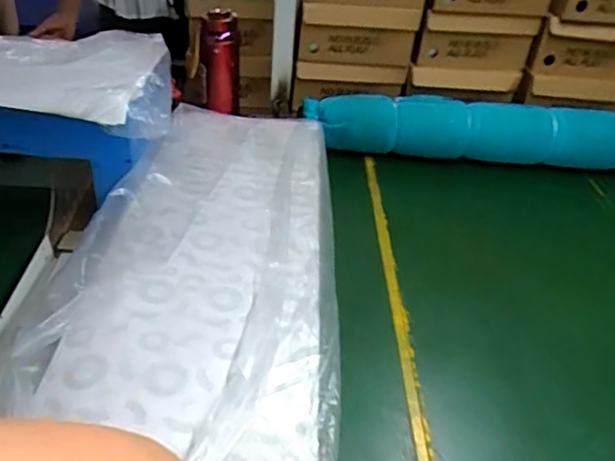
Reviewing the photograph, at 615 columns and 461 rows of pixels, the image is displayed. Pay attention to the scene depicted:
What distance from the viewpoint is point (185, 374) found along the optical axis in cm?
61.7

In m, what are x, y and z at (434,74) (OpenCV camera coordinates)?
(0.279, -0.347, 1.282)

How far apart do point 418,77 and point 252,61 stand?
0.369 meters

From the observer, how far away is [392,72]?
4.134 feet

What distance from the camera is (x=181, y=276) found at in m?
0.767

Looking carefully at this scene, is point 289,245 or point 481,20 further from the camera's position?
point 481,20

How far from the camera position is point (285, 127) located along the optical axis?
1.145m

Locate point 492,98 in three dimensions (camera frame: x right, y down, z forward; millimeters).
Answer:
(406, -290, 1278)

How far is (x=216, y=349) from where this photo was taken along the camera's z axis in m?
0.657

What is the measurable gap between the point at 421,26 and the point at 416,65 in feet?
0.277

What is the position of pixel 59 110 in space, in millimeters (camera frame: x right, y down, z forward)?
(-369, -178, 831)

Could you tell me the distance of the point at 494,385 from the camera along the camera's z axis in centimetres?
76.3

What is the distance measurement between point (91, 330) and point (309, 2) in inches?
31.61

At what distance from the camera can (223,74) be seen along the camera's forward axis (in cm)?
115.0

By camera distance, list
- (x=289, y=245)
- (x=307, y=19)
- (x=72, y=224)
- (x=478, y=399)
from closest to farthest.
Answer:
(x=478, y=399) < (x=289, y=245) < (x=72, y=224) < (x=307, y=19)

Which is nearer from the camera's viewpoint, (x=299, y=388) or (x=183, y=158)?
(x=299, y=388)

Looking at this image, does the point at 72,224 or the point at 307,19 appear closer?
the point at 72,224

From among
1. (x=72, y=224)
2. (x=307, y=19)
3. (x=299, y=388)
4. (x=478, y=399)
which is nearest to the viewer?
(x=299, y=388)

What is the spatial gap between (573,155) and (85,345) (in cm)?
105.8

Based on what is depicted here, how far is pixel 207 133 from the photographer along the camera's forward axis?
1088 mm

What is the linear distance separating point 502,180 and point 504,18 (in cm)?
34.7

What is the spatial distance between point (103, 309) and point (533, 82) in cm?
105.9

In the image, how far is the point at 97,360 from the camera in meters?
0.630
